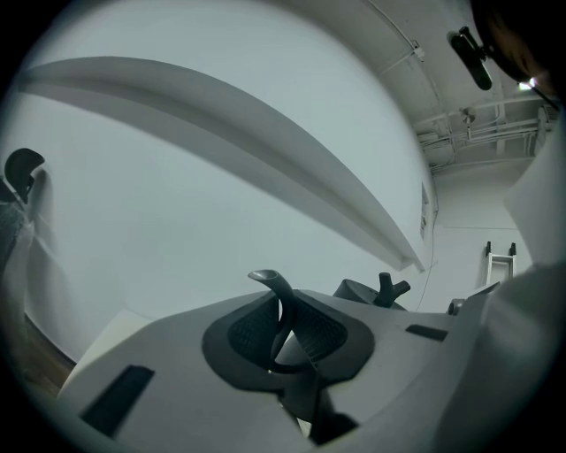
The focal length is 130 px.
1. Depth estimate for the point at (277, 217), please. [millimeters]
The camera is 470 mm from the point at (277, 217).
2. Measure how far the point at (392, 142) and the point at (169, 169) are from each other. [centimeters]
Straight line: 108.5 cm.
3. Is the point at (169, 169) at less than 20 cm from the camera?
No
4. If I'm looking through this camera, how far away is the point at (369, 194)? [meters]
0.469 m.
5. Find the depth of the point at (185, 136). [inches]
12.7 in from the camera.
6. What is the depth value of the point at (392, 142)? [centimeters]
About 58.9 cm from the camera.
